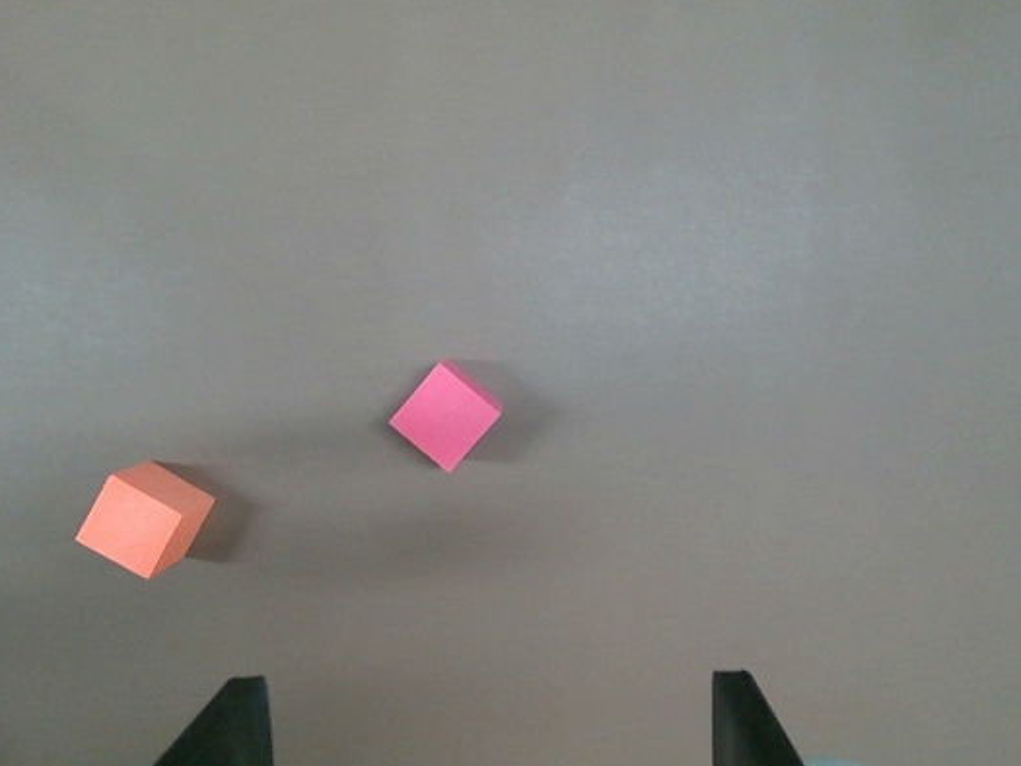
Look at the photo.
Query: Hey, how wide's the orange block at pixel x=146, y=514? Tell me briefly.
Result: I'd put it at 7.8 cm.
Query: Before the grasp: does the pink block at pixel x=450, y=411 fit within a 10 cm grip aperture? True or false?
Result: true
